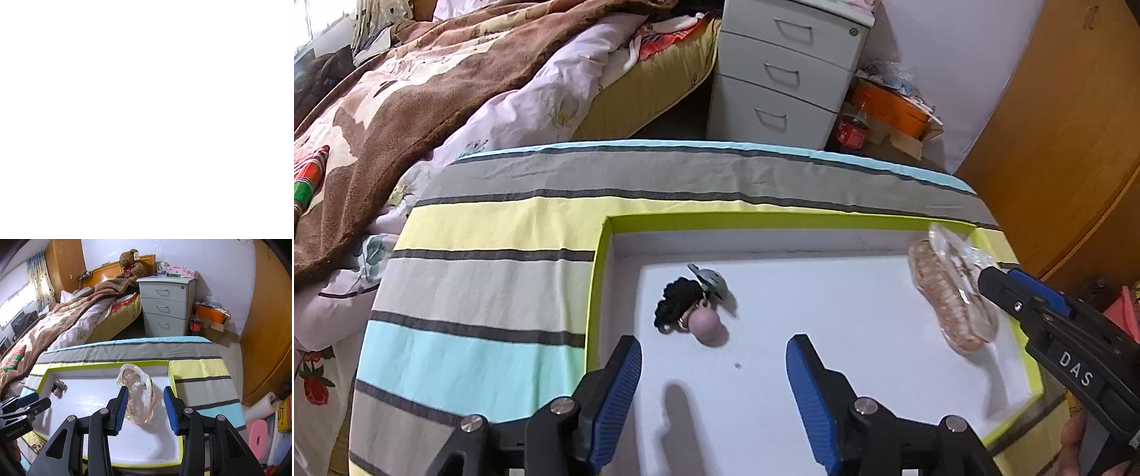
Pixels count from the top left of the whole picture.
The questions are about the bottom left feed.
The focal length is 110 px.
(1) What's the range from the camera to the spot at pixel (x=174, y=389) in centimeters? Return JSON.
Solution: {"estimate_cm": 15.0}
(2) Of the spot at pixel (x=97, y=423) and the spot at pixel (x=135, y=423), which lies nearer to the camera? Return JSON.
Solution: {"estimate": "spot at pixel (x=97, y=423)"}
(3) Calculate the distance from the spot at pixel (x=97, y=423) to the spot at pixel (x=224, y=283). Give it in centimeters. Return JSON.
Solution: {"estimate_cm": 130.7}
(4) Please tell me the depth of the spot at pixel (x=210, y=291) as seen from the camera. Give it in centimeters. Return JSON.
Solution: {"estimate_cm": 82.9}
(5) Estimate depth: the spot at pixel (x=224, y=283). Give it in centimeters. Return JSON.
Solution: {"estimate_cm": 68.7}
(6) What depth would a depth sensor at the camera report for the spot at pixel (x=152, y=368) in centimeters? Return JSON.
Solution: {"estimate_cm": 18.9}
